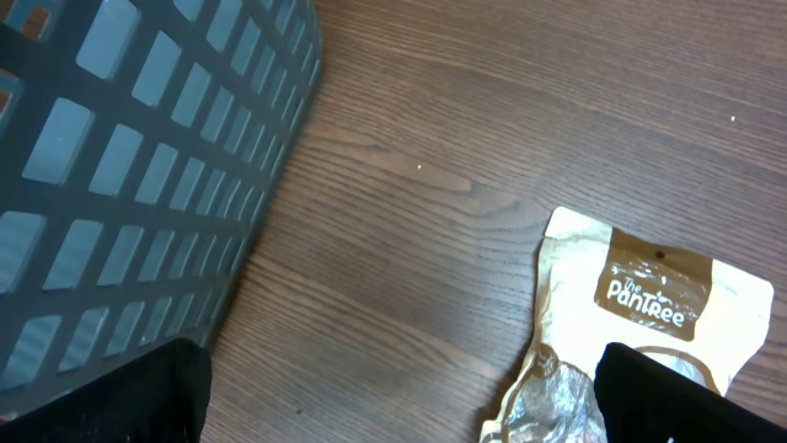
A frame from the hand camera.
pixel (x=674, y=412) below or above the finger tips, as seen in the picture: Below.
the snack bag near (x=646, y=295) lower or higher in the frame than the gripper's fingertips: Higher.
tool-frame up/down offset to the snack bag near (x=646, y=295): Down by 9.4 centimeters.
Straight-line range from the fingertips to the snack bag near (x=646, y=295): 24.9 centimeters.
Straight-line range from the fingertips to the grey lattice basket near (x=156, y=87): 13.7 centimeters.
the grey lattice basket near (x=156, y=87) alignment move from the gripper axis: Left by 9.1 centimeters and up by 5.1 centimeters.
